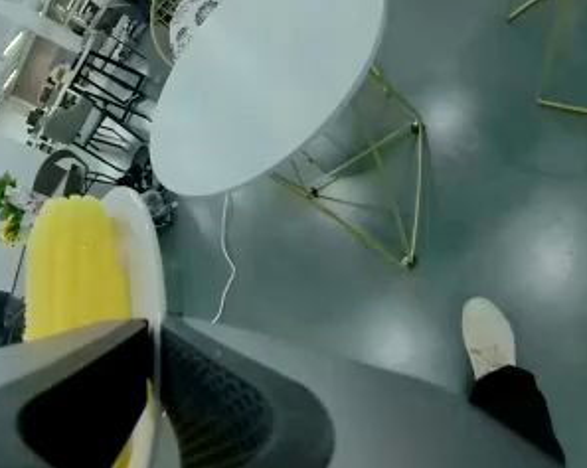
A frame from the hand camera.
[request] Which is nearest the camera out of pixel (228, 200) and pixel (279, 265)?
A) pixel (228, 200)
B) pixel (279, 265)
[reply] B)
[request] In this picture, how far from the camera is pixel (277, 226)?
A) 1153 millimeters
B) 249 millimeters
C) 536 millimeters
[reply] A)
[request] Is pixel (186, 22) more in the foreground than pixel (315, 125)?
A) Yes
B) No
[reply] B)
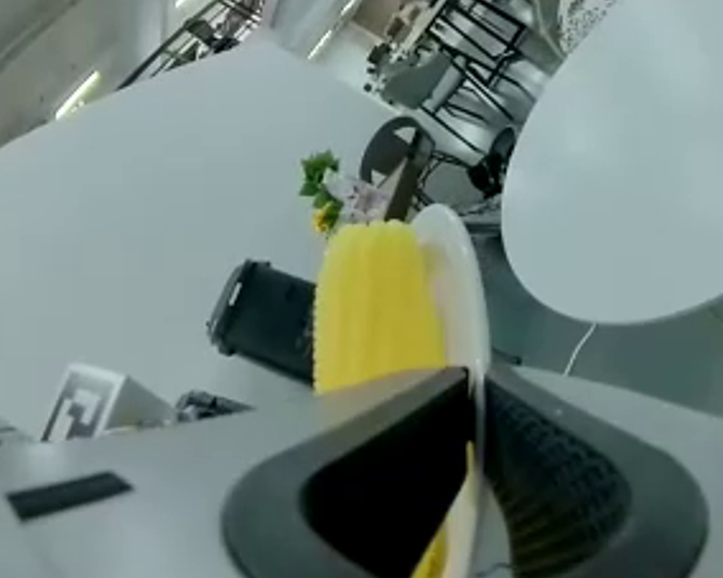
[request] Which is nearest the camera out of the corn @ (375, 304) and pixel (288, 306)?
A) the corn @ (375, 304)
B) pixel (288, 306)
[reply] A)
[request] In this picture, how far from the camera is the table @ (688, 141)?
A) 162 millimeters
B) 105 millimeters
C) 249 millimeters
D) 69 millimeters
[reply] C)
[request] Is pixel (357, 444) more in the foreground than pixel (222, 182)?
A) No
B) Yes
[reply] B)
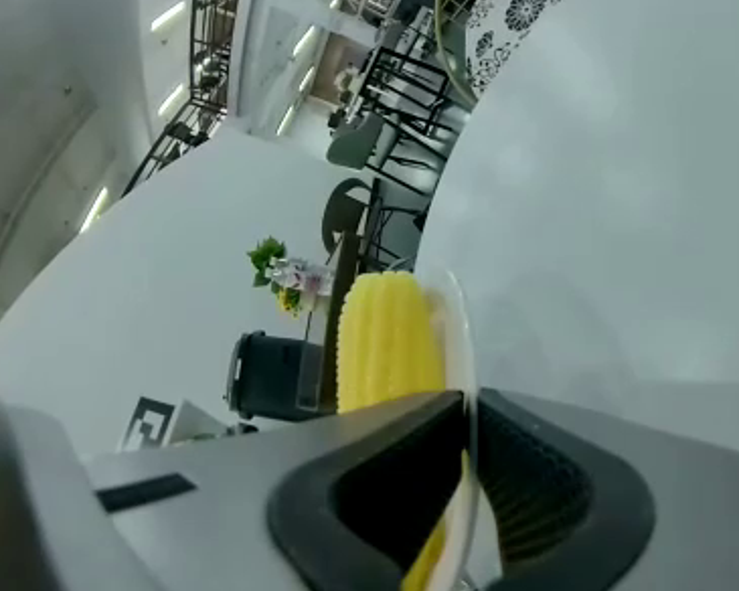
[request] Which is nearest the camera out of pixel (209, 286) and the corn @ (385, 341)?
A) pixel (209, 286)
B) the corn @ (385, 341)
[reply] B)
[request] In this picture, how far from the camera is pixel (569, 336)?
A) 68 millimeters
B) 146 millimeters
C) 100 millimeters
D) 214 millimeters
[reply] B)
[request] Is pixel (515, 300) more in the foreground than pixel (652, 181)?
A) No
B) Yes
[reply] A)
